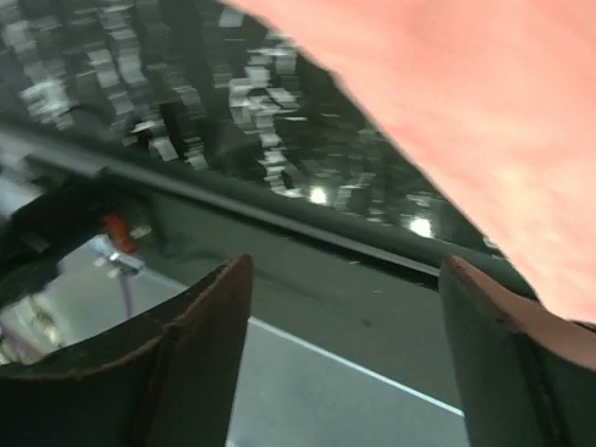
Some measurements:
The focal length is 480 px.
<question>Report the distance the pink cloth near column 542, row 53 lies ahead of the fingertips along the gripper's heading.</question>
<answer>0.106 metres.</answer>
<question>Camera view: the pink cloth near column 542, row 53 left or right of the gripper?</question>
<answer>Right.</answer>
